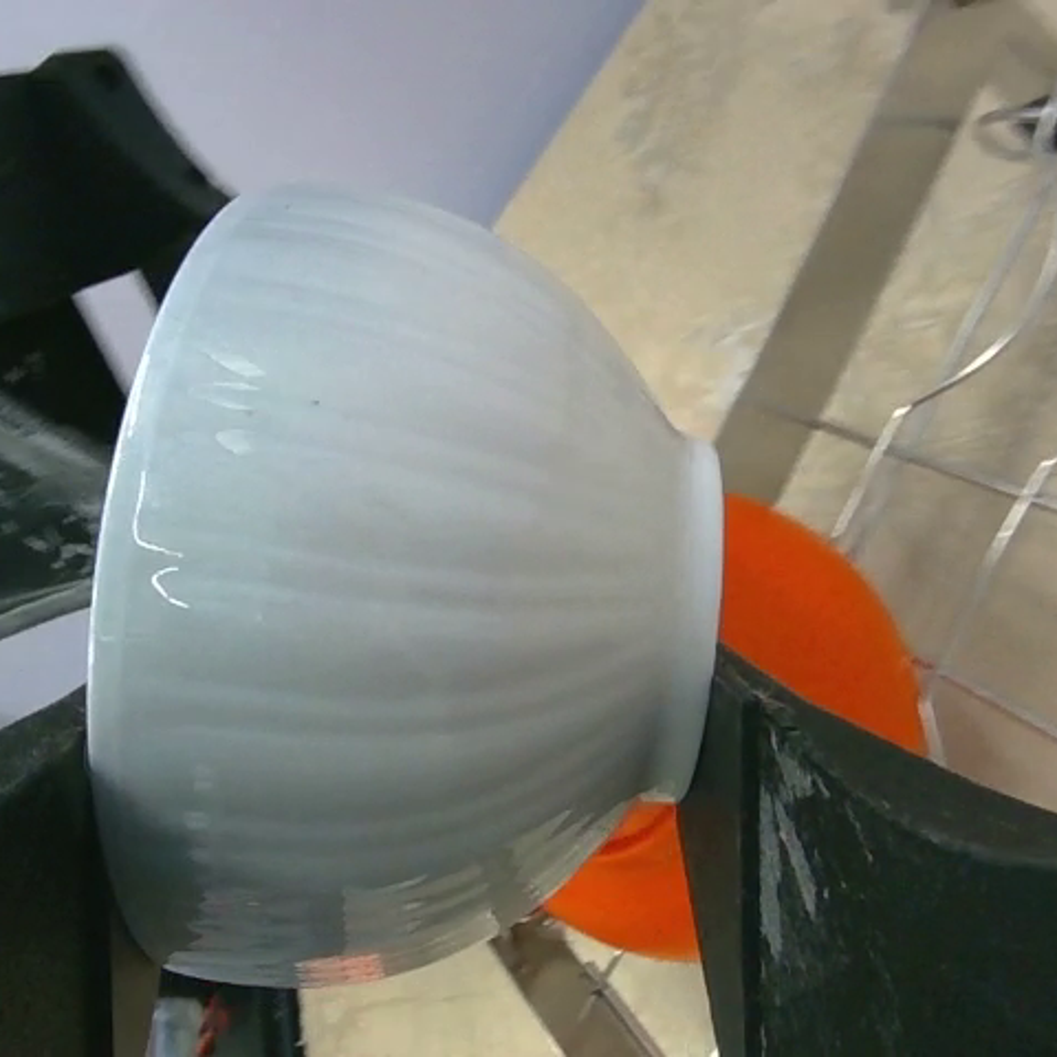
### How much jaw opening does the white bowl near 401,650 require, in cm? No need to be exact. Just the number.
7

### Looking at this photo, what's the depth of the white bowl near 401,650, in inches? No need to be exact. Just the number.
4

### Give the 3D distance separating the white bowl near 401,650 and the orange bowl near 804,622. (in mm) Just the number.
135

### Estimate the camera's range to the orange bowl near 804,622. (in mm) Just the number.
204

